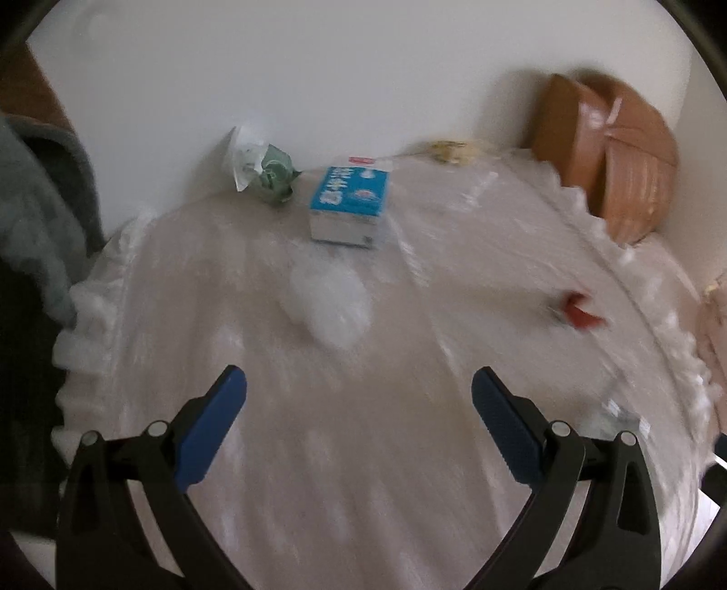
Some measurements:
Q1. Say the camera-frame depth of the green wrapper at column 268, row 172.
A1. Roughly 26.9 cm.

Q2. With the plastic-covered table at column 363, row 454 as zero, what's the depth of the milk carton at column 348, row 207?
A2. Around 7.2 cm deeper.

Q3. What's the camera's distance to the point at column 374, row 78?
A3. Roughly 26.8 cm from the viewpoint.

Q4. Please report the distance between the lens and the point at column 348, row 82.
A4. The depth is 26.4 cm.

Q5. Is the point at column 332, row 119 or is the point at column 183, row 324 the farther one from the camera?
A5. The point at column 332, row 119 is the farther one.

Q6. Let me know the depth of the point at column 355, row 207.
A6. Maybe 23.1 cm.

